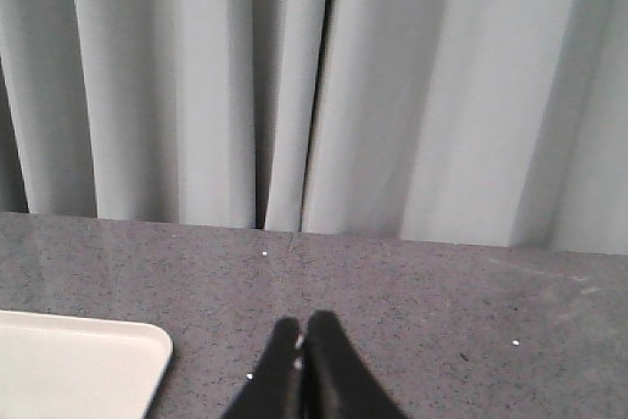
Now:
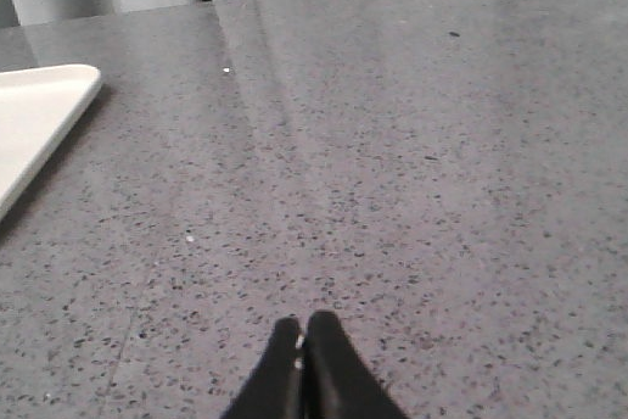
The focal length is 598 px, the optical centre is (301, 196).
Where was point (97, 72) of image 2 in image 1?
[168, 338]
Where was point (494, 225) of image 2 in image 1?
out of view
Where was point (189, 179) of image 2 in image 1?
out of view
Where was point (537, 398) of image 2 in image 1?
out of view
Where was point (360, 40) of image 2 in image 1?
[387, 339]
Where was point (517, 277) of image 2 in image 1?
out of view
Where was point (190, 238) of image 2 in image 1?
out of view
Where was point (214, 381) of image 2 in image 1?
out of view
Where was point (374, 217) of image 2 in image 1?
out of view
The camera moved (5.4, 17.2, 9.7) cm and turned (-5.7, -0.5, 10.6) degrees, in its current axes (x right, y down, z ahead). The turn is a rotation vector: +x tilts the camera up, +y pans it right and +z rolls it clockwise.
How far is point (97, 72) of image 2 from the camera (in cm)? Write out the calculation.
Match in image 1: (168, 338)
Lens distortion: small
Corrected for the turn = (168, 338) rotated by (5.7, 0.5, -10.6) degrees = (198, 297)
Disparity in y = 297 − 72 = 225 px
Pixels from centre = 297 − 196 = 101 px
Depth = (focal length × move down − pixels from centre × move ahead) ÷ disparity = (598 × 17.2 − 101 × 9.7) ÷ 225 = (10285.6 − 979.7) ÷ 225 = 9305.9 ÷ 225 = 41.4 cm
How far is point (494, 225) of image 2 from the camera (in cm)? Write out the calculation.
Match in image 1: out of view, so can't triangulate
Estimated depth ≈ 23.6 cm
